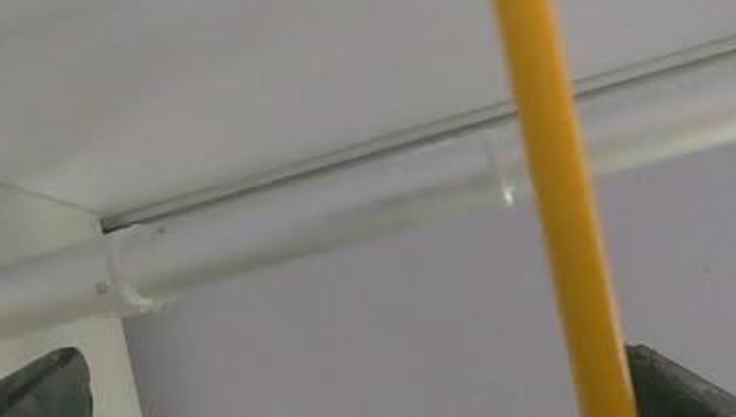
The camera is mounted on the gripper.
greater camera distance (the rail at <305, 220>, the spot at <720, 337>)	the spot at <720, 337>
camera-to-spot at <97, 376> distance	0.769 m
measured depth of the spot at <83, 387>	0.144 m
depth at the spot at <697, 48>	0.850 m
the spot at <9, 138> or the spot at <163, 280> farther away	the spot at <9, 138>
